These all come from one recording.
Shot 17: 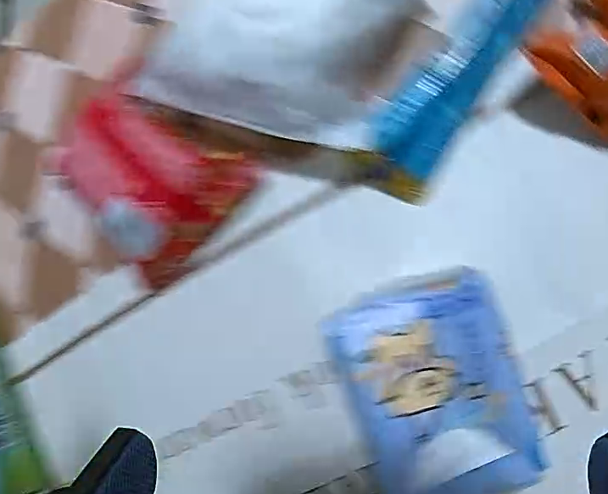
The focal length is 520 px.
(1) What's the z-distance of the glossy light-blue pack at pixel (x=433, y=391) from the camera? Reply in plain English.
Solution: Around 0.200 metres.
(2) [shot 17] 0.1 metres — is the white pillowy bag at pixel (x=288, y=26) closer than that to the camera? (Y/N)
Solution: N
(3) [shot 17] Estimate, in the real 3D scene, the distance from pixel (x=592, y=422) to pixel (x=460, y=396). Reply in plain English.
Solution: About 0.074 metres.
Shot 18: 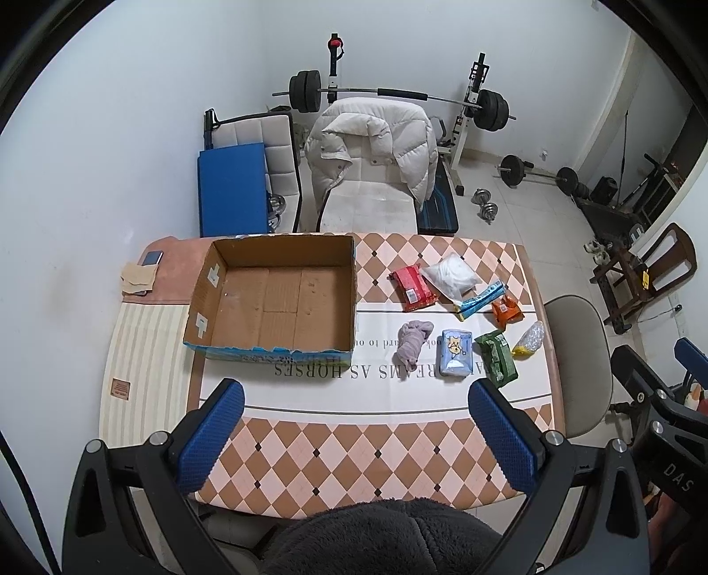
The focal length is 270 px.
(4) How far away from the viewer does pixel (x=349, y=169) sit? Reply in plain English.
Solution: It's roughly 1.188 metres from the lens.
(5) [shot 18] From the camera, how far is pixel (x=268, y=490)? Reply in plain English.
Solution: 0.418 metres from the camera.
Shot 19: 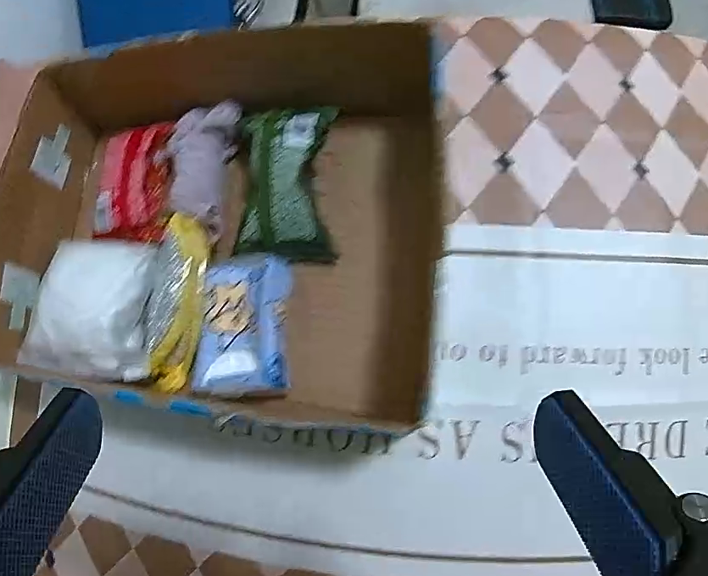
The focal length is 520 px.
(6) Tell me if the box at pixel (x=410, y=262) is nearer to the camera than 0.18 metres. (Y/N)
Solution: N
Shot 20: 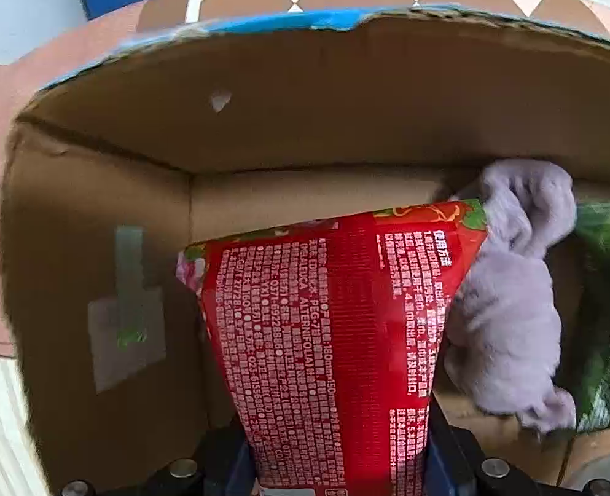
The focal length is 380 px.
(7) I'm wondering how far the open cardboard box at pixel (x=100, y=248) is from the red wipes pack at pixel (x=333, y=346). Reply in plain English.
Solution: That's roughly 0.081 metres.
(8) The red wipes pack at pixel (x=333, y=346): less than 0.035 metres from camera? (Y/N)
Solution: N
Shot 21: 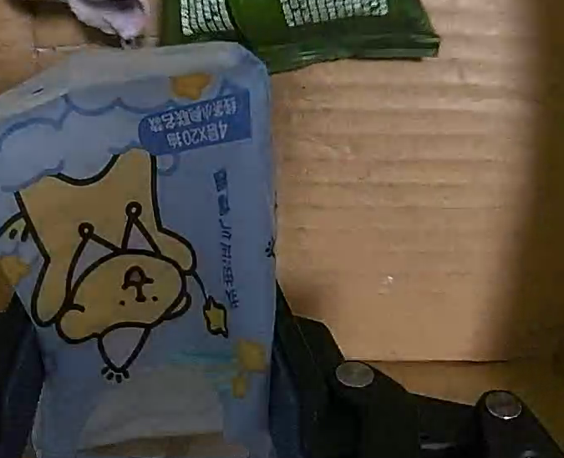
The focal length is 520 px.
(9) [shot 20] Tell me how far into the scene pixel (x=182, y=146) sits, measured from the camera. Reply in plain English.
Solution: I'd say 0.117 metres.
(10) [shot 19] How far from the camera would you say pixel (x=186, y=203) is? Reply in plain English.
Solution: I'd say 0.380 metres.
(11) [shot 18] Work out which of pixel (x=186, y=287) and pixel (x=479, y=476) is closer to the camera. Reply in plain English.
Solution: Pixel (x=479, y=476) sits closer.
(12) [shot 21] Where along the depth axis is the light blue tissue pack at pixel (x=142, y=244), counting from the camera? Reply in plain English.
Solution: Roughly 0.083 metres from the viewpoint.
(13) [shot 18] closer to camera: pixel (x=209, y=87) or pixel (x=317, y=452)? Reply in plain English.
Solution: Pixel (x=317, y=452), it seems.
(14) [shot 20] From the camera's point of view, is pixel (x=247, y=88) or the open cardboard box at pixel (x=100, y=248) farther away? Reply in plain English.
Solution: The open cardboard box at pixel (x=100, y=248) is farther.
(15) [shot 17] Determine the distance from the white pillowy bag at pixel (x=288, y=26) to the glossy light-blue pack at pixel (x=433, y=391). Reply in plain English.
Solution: It comes to 0.165 metres.
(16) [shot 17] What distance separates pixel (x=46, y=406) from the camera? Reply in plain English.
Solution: Estimated at 0.273 metres.
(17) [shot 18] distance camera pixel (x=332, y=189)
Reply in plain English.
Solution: It's about 1.223 metres away.
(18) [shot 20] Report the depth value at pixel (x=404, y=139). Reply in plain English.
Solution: It's roughly 0.115 metres from the lens.
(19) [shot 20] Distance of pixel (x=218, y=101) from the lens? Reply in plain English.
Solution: 0.084 metres.
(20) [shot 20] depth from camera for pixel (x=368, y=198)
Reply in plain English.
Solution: Somewhere near 0.156 metres.
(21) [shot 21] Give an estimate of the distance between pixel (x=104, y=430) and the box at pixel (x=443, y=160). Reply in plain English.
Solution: About 0.129 metres.
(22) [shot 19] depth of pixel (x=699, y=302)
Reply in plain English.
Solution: Close to 0.345 metres.
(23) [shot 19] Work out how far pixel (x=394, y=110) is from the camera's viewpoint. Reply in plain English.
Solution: It's about 0.401 metres away.
